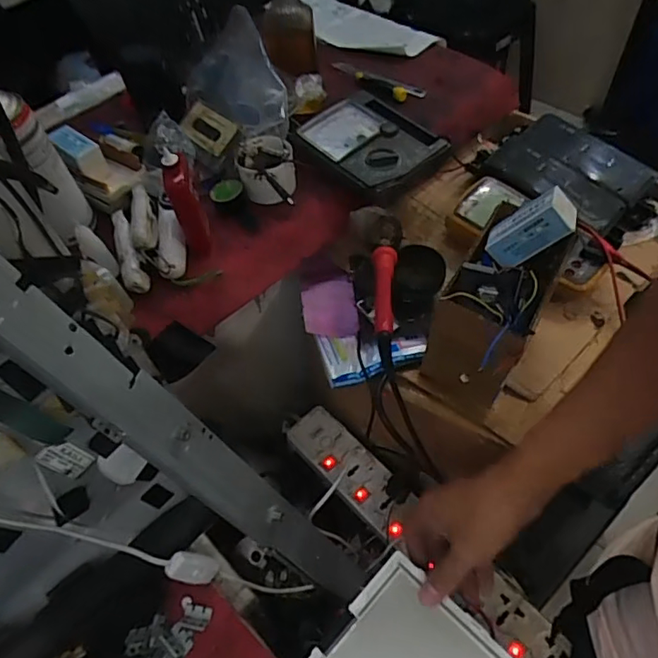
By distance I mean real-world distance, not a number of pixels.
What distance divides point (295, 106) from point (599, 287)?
1.339ft

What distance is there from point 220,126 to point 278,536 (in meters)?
0.459

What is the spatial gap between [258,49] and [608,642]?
0.700 meters

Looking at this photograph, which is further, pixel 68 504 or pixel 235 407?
pixel 235 407

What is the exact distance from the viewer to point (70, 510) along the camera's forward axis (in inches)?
15.43

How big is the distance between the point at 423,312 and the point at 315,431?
213mm

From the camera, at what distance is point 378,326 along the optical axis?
1.890 ft

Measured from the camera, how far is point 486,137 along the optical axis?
0.735 meters

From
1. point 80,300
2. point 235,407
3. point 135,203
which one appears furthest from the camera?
point 235,407

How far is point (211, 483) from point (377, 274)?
10.15 inches

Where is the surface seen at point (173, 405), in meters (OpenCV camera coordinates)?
(-0.110, 0.054, 0.382)

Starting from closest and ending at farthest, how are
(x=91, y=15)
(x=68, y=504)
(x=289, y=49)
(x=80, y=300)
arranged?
(x=80, y=300) < (x=68, y=504) < (x=289, y=49) < (x=91, y=15)

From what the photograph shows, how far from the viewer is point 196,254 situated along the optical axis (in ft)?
1.910

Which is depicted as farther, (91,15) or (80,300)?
(91,15)

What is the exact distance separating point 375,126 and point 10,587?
1.889 ft

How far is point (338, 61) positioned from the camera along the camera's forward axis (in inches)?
30.89

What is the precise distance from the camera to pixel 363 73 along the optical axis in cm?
75.7

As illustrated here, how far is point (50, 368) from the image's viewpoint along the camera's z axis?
1.005 feet

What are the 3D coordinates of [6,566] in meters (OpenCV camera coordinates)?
(-0.244, 0.180, 0.408)

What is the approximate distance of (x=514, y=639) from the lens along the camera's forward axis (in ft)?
1.804

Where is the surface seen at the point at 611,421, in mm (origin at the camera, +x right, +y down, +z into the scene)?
(196, 64, 374)

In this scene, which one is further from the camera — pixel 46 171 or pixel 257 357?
pixel 257 357

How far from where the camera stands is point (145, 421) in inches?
14.07
